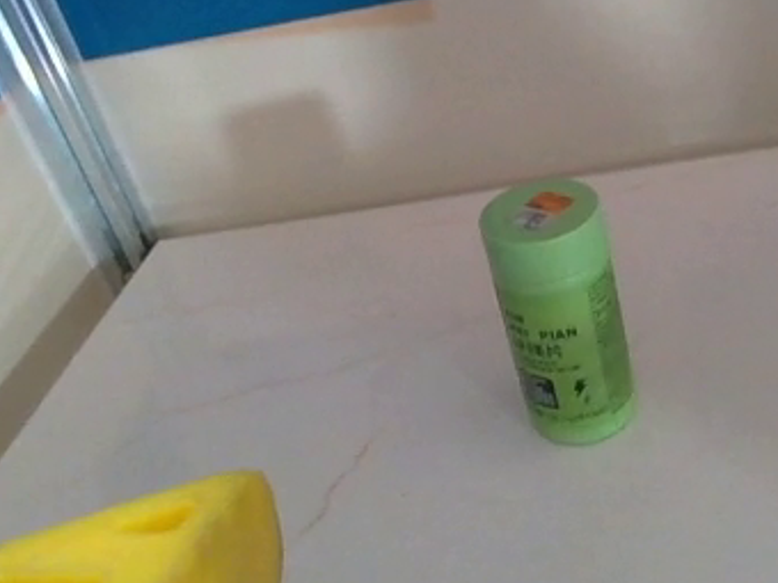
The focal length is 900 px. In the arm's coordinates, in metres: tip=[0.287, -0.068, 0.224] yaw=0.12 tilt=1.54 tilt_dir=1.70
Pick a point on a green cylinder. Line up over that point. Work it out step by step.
Green cylinder: at (559, 309)
Spot straight below the gripper: below the picture
Error right in the picture ≈ -0.013 m
Error up in the picture ≈ 0.222 m
Picture right, in the arm's axes = (cos(yaw), sin(yaw)) = (cos(0.12), sin(0.12)) = (0.993, 0.120)
Picture up, in the arm's axes = (-sin(yaw), cos(yaw)) = (-0.120, 0.993)
Move = error right × picture right + error up × picture up = -0.013 × (0.993, 0.120) + 0.222 × (-0.120, 0.993) = (-0.040, 0.219) m
Target = tip + move = (0.287, -0.068) + (-0.040, 0.219) = (0.247, 0.151) m
Distance to move = √((-0.040)² + 0.219²) = 0.223 m
Already lined up (within 0.02 m)? 0.223 ≥ 0.02, so no
